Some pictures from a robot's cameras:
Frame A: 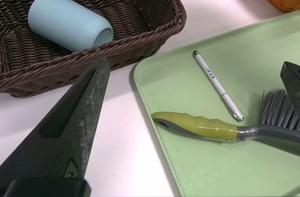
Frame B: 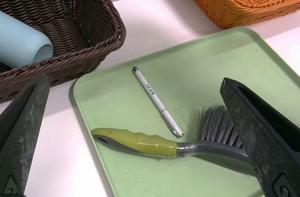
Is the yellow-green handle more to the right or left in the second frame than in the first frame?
Left
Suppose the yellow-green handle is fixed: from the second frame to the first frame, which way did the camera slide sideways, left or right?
Left
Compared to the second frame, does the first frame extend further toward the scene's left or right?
Left
